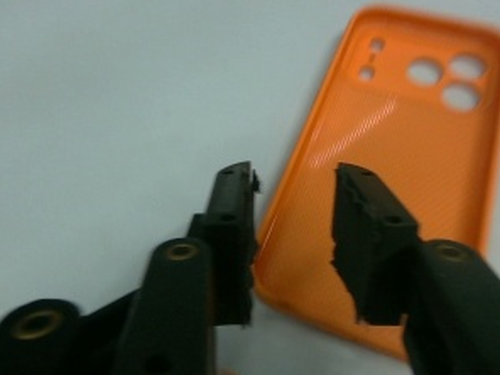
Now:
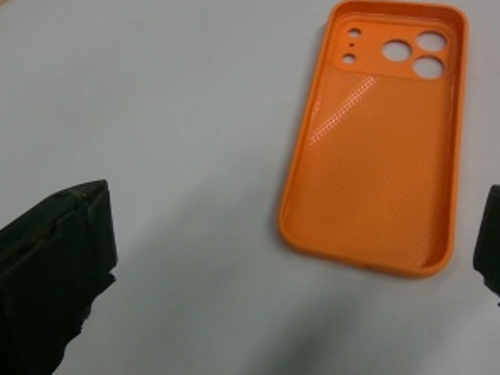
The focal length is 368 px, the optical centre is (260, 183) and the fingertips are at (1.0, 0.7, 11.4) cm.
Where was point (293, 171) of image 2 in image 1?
[278, 200]
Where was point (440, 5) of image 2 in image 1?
[482, 25]
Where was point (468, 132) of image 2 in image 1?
out of view
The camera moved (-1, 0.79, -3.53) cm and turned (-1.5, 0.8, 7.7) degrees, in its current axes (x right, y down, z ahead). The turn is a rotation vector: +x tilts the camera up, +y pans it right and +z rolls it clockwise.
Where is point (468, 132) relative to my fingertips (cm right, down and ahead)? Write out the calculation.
In image 1: out of view, so can't triangulate
Depth: about 18.2 cm
Right of the camera = (x - centre x) * depth / focal length = (468 - 260) * 18.2 / 368 = 10.3 cm
Down from the camera = (y - centre y) * depth / focal length = (132 - 183) * 18.2 / 368 = -2.5 cm
Offset = (right, down, depth) - fingertips = (10.3, -2.5, 18.2) - (1.0, 0.7, 11.4) = (9.3, -3.2, 6.8) cm
Is that point where the fingertips would close? no
